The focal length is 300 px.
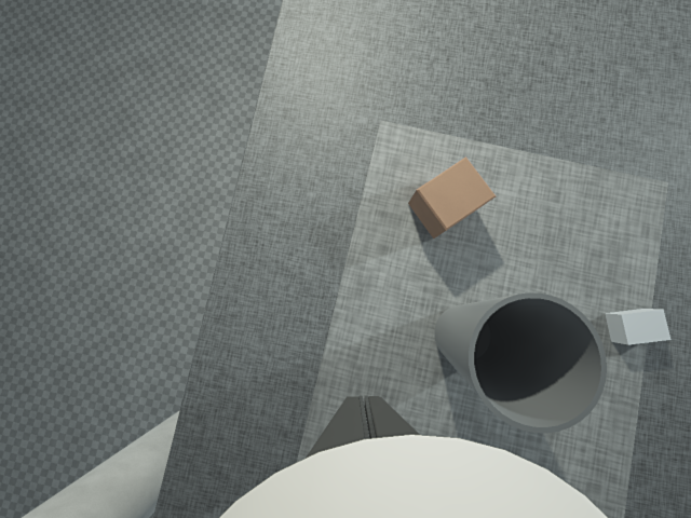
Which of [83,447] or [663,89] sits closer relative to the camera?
[663,89]

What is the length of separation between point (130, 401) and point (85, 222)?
593 mm

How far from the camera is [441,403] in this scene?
0.270m

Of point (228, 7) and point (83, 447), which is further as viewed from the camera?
point (228, 7)

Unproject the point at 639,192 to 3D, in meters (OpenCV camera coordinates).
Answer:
(0.284, -0.064, 0.288)

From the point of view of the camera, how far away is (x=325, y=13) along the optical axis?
1.046 ft

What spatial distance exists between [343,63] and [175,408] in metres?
1.026

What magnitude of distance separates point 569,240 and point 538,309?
5.43 inches

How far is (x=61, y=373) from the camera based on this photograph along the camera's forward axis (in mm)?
927

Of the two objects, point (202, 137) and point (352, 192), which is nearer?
point (352, 192)

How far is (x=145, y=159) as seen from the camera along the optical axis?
3.289 ft

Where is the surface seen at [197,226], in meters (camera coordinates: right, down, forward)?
(-0.482, -0.107, 0.972)

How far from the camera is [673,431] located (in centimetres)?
26.4

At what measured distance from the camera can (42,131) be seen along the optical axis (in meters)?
1.023

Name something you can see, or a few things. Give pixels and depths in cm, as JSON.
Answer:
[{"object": "block", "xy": [450, 198], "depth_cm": 25.0}, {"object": "cup", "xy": [526, 358], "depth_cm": 22.2}]

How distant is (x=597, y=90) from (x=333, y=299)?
1.112ft

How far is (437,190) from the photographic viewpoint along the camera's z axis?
0.824 feet

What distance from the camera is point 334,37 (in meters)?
0.315
